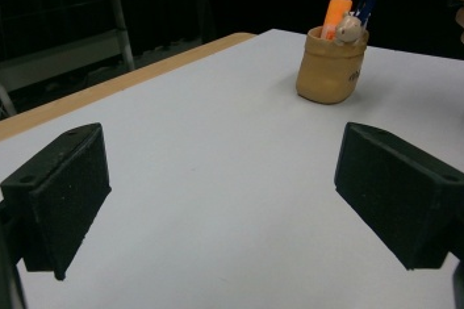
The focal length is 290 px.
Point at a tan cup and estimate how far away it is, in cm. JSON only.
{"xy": [333, 61], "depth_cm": 33.4}
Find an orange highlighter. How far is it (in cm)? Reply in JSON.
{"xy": [337, 7], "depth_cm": 35.6}
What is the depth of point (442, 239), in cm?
7.0
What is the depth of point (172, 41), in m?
2.588
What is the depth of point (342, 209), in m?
0.231
